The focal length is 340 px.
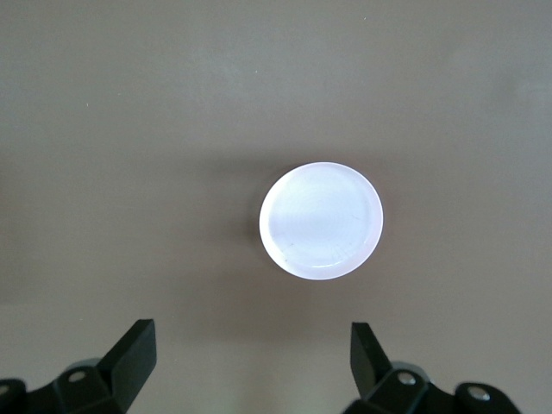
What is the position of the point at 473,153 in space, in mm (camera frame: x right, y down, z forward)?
(292, -81, 494)

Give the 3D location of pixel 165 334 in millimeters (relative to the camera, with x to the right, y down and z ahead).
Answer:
(-194, 216, 569)

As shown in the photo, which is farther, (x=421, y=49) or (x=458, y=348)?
(x=458, y=348)

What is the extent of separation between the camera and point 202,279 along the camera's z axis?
54.2 centimetres

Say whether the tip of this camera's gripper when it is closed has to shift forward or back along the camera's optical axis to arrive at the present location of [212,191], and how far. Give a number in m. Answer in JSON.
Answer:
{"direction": "forward", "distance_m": 0.338}

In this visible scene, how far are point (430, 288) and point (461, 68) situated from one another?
1.121ft

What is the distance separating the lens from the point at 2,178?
19.29 inches

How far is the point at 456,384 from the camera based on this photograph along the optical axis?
0.610 meters

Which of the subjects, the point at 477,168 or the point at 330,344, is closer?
the point at 477,168

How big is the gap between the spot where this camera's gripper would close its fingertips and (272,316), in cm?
41.9

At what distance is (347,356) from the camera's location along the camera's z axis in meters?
0.589

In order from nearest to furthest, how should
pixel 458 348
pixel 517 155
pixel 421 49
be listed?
pixel 421 49, pixel 517 155, pixel 458 348

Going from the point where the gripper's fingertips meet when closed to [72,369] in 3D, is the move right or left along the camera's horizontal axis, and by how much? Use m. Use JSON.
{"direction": "left", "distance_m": 0.062}

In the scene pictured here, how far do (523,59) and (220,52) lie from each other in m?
0.419

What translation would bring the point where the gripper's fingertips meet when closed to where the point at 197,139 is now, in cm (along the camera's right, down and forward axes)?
(-10.5, -15.9, 31.7)

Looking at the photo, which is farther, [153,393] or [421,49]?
[153,393]

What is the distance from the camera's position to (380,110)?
474 millimetres

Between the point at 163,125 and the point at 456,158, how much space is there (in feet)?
1.419

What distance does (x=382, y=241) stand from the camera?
20.83 inches

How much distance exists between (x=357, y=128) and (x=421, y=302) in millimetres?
313

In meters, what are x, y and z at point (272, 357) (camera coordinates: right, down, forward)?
(-0.009, 0.263, 0.586)

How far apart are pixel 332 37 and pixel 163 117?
0.846 feet

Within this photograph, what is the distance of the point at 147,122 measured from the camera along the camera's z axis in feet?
1.552

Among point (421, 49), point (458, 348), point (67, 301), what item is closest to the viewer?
point (421, 49)

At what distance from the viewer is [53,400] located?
0.098 m

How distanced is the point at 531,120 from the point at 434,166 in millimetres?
151

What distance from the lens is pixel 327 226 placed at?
1.694 ft
